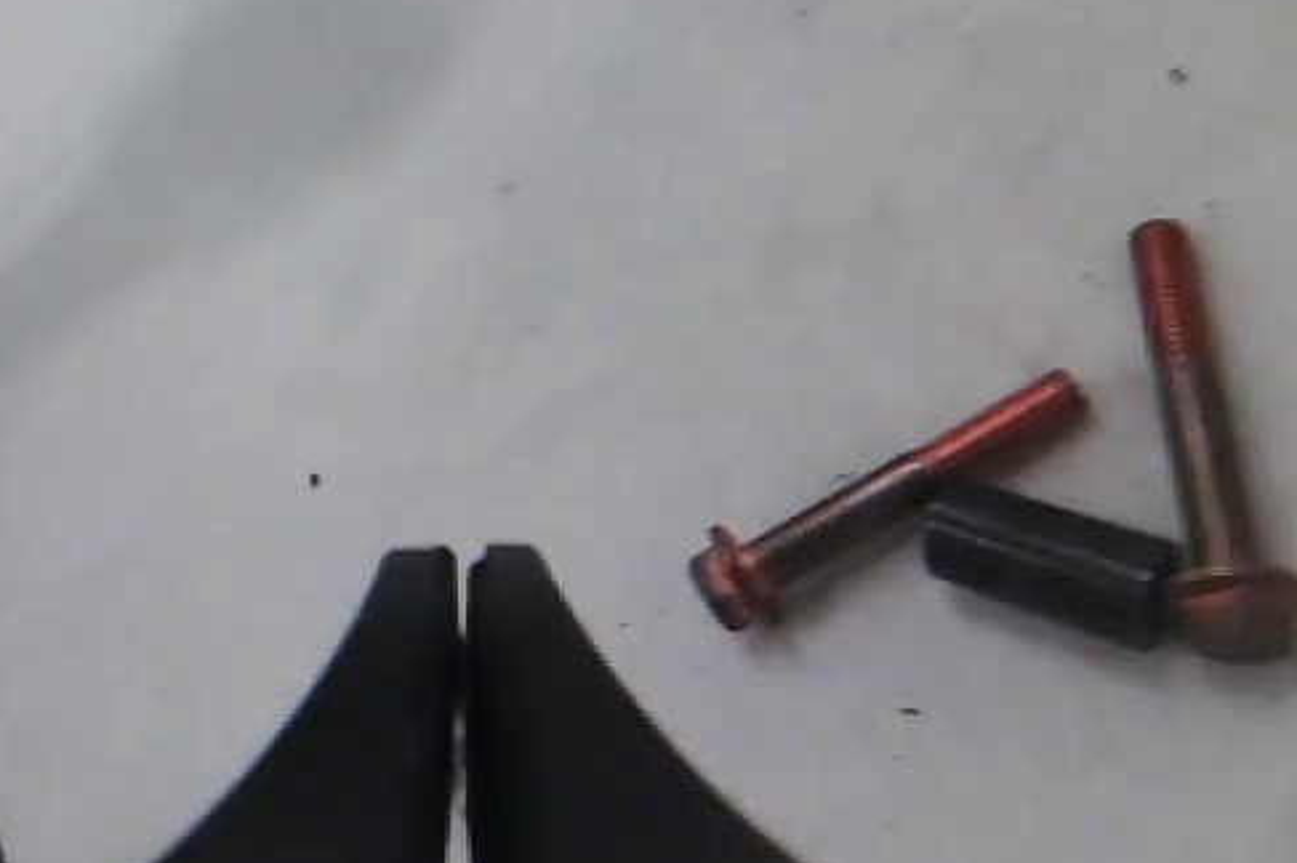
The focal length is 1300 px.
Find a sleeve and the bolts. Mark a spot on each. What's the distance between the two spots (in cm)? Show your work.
Sleeve: at (1050, 568), depth ≈ 19.8 cm
Bolts: at (890, 494), depth ≈ 22.2 cm
Gap across the image ≈ 1.8 cm
Depth gap = 22.2 - 19.8 = 2.4 cm
Straight-line distance = √(gap across the image² + depth gap²) = √(1.8² + 2.4²) = 3.0 cm
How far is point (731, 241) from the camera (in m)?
0.271
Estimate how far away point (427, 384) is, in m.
0.300
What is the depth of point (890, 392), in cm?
23.8
